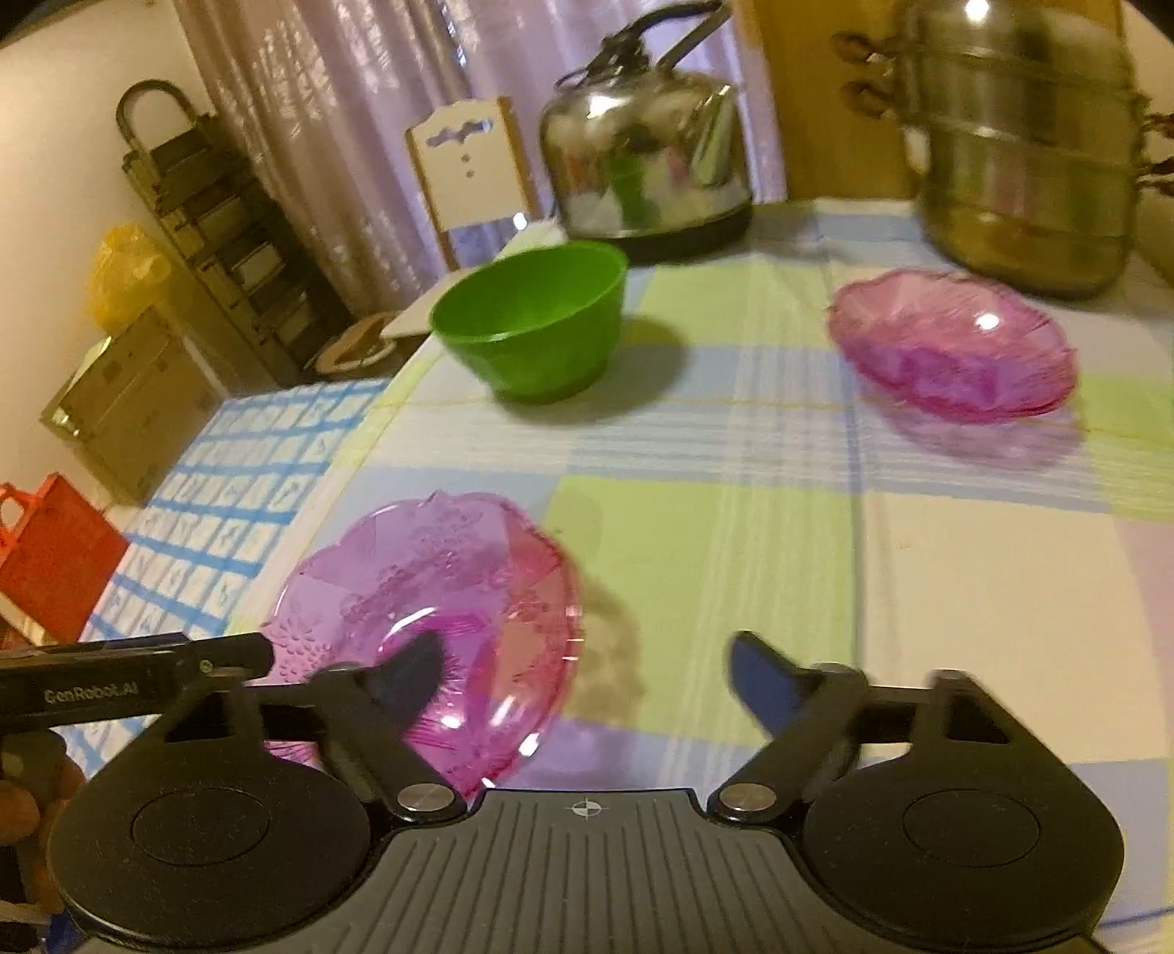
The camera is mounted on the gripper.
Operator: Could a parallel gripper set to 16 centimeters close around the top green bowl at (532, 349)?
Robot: Yep.
